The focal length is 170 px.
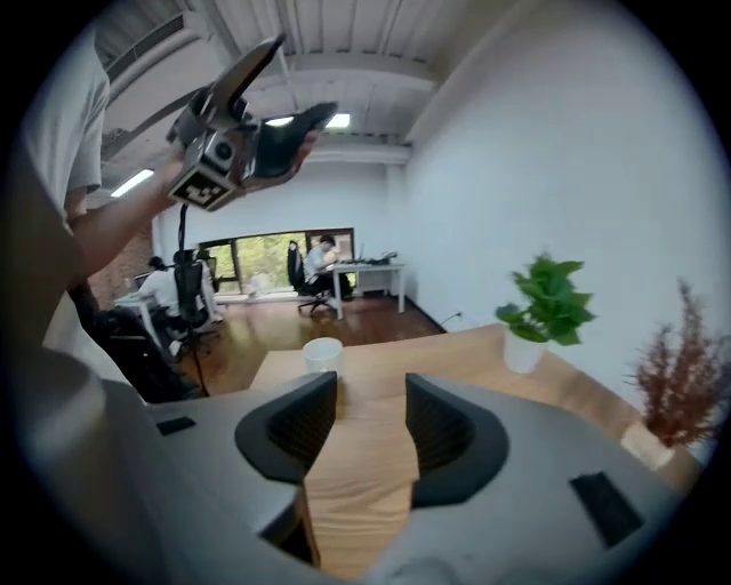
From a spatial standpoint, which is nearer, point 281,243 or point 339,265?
point 339,265

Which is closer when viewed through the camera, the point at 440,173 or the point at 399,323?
the point at 440,173

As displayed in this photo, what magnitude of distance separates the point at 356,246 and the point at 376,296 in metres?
1.037

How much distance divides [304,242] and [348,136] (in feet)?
6.943

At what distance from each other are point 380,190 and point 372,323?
246.8 centimetres

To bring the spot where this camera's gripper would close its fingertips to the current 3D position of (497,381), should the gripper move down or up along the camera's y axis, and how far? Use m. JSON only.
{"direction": "down", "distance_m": 0.150}

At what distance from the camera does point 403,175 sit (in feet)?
8.271

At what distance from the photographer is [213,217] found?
106.18 inches

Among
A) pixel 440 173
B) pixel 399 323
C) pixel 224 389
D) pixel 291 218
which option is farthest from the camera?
pixel 291 218

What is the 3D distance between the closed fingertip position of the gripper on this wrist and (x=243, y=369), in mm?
1867

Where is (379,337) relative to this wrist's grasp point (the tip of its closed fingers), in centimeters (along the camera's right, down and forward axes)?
(16.6, 50.1, 181.6)

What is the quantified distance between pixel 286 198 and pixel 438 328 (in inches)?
131.16

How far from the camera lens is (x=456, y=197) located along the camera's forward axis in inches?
57.28

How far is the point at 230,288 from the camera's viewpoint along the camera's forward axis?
3.246 meters

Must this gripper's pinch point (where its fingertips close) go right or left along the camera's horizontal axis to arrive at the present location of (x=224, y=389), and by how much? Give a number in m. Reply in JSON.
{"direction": "left", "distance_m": 1.211}

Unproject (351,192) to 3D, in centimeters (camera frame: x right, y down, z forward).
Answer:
(-27.2, -180.1, 296.0)

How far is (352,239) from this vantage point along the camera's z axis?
10.585 feet

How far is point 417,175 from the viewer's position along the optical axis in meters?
2.082

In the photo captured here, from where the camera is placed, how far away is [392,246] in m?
3.121

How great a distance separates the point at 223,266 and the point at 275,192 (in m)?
1.939

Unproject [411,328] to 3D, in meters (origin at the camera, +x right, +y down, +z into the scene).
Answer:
(0.568, 0.487, 2.067)

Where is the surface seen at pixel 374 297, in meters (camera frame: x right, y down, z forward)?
(0.152, 0.157, 3.176)

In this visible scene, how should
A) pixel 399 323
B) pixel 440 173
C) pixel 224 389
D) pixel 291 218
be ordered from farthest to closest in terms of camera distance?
1. pixel 291 218
2. pixel 399 323
3. pixel 440 173
4. pixel 224 389

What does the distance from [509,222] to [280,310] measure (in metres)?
3.135

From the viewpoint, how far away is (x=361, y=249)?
3293mm

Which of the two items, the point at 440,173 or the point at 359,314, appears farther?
the point at 359,314

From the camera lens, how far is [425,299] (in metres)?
2.265
